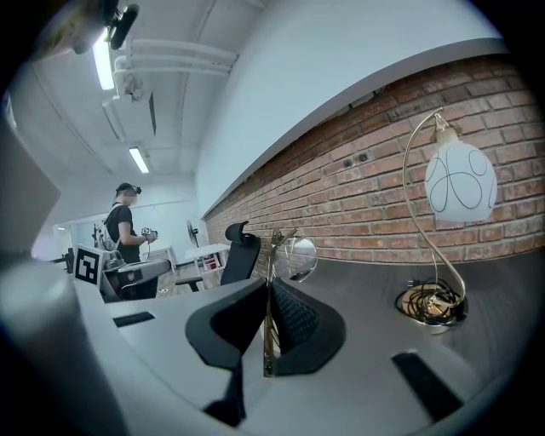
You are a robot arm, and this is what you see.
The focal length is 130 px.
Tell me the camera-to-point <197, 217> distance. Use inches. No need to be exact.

157 inches

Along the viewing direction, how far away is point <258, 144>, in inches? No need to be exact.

31 inches

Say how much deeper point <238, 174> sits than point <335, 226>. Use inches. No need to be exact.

19 inches

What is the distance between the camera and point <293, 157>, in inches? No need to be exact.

29 inches

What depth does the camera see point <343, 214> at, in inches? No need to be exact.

22 inches

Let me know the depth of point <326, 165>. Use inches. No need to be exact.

23 inches

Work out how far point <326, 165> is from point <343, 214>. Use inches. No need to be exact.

10 inches

